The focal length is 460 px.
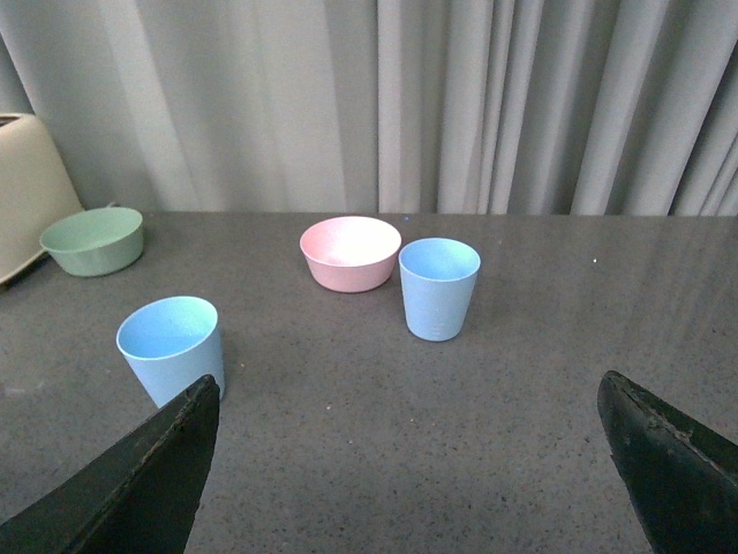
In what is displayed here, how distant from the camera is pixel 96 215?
638mm

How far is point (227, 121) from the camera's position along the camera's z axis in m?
0.666

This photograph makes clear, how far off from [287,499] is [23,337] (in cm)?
35.7

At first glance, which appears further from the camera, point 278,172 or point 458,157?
point 278,172

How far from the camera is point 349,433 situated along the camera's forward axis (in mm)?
373

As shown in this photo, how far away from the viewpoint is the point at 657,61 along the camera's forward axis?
1.910ft

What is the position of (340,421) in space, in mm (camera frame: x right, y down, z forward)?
(-24, 116, 383)

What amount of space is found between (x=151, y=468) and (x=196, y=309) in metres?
0.341

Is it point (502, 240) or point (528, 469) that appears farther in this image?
point (502, 240)

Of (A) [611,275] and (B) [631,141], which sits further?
(B) [631,141]

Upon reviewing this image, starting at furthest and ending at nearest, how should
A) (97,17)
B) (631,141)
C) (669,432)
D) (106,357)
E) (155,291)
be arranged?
(631,141) → (97,17) → (155,291) → (106,357) → (669,432)

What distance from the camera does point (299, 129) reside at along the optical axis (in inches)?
25.75

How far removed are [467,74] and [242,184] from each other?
1.220 feet

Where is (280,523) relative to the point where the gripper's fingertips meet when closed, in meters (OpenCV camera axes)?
(-0.068, 0.142, 0.211)

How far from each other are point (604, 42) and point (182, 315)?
2.011ft

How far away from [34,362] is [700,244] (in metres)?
0.821

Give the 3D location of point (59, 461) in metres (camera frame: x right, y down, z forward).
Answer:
(-0.241, 0.139, 0.354)

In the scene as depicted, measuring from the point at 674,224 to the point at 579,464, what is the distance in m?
0.500

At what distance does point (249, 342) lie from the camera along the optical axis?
1.541ft

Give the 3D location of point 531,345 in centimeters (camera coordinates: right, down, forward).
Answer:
(16.2, 6.3, 46.0)

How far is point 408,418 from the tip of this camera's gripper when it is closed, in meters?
0.300

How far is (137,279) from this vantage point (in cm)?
57.0

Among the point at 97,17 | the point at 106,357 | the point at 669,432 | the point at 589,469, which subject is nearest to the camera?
the point at 669,432

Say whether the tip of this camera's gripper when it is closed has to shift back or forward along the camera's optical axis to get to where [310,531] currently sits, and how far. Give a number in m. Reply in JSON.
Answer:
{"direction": "forward", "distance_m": 0.206}

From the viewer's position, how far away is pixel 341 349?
458 millimetres

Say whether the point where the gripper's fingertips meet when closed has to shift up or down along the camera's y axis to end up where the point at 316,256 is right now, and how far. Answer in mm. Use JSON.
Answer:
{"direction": "up", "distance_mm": 54}

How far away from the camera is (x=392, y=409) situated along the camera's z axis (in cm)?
39.3
